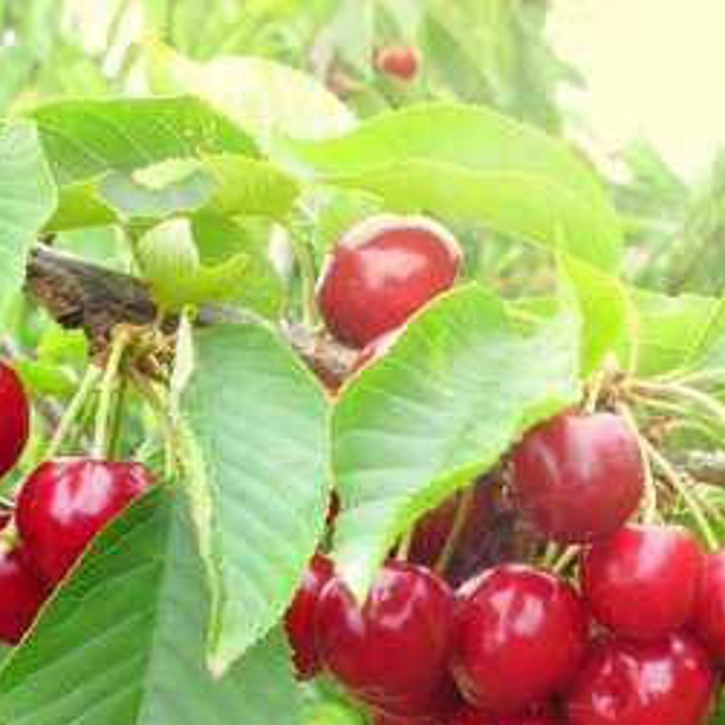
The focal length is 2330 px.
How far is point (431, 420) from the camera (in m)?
0.338
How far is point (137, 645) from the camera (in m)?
0.354
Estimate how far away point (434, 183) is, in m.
0.370
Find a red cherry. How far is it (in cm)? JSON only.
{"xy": [639, 697], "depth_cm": 36.7}
